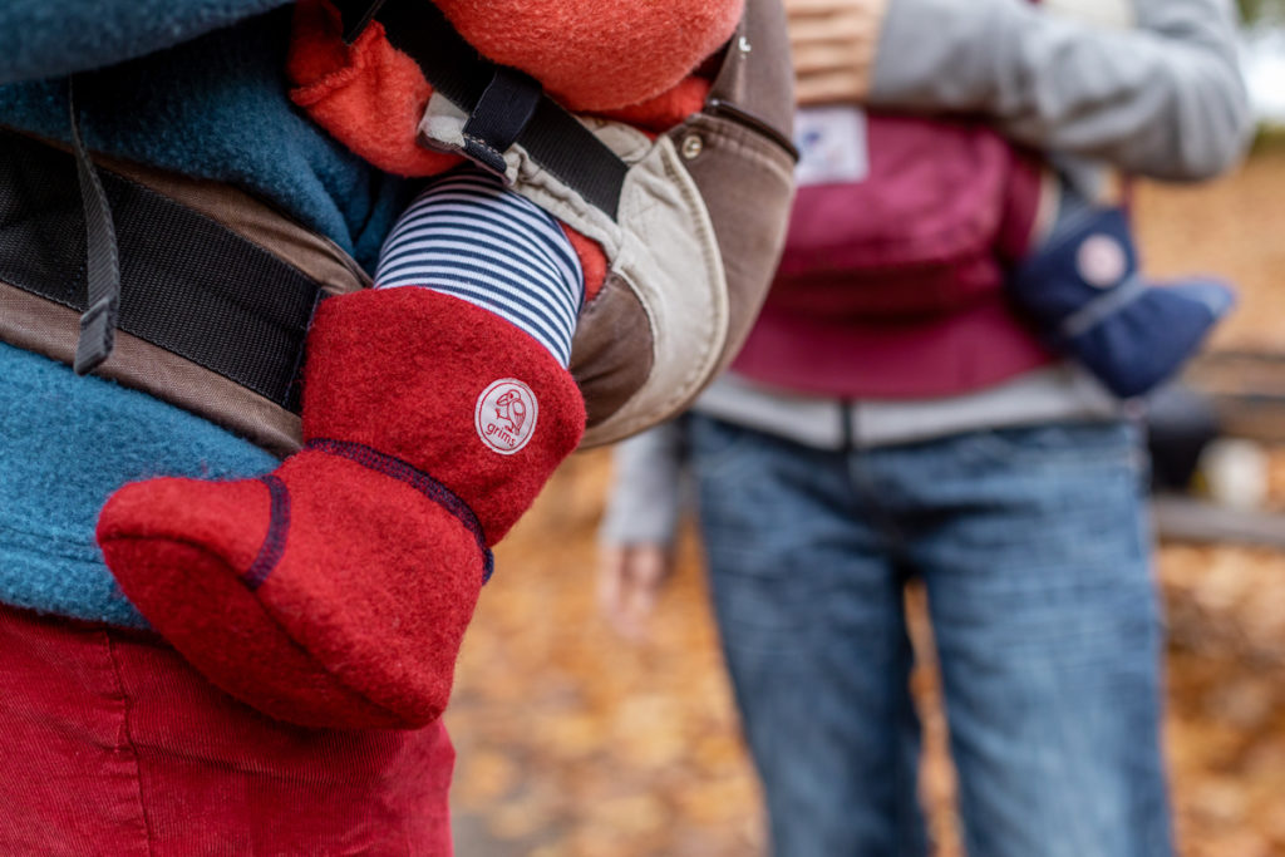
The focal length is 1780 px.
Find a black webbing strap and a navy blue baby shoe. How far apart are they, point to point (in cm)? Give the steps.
Black webbing strap: at (95, 256), depth ~ 68.2 cm
Navy blue baby shoe: at (1114, 303), depth ~ 113.8 cm
Offset in the image plane ~ 51.1 cm
Depth offset = 113.8 - 68.2 = 45.6 cm
Straight-line distance = sqrt(offset in the image plane**2 + depth offset**2) = sqrt(51.1**2 + 45.6**2) = 68.5 cm
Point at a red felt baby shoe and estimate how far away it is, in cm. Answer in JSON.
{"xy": [357, 516], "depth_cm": 65.4}
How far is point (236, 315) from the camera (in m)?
0.702
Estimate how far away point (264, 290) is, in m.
0.707
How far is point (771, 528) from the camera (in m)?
1.255
